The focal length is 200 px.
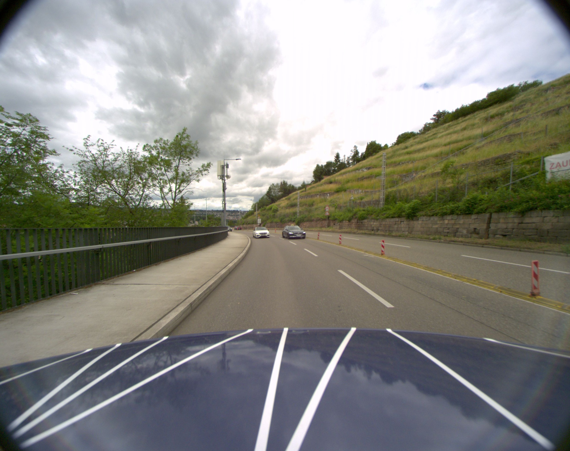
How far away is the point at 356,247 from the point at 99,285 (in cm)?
1212

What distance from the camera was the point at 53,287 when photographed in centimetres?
435

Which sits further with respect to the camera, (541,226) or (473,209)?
(473,209)

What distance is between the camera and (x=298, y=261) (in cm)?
867

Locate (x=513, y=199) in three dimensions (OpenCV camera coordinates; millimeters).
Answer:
(11676, -1447, 10273)

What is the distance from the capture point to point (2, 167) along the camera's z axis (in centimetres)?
421

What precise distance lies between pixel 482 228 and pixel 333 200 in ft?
107

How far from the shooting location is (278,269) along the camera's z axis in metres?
7.57

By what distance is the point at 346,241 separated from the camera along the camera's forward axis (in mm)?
16821

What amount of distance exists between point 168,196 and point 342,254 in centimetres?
1074

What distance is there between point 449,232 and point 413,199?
23.3 ft

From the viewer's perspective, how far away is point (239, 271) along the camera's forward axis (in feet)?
24.8

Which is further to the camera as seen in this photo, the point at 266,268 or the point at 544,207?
the point at 544,207

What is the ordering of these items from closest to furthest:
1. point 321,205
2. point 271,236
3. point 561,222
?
point 561,222, point 271,236, point 321,205

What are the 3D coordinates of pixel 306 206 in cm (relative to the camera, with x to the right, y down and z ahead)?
(557, -574, 5364)

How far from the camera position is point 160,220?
9497 mm

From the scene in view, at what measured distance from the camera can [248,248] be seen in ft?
44.4

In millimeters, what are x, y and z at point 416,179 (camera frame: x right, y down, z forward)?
(16860, -6207, 25804)

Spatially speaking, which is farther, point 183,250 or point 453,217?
point 453,217

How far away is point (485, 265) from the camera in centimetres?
704

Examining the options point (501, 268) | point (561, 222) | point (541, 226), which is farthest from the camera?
point (541, 226)

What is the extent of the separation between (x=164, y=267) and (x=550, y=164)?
1717 cm

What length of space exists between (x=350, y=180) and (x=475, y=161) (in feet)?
110
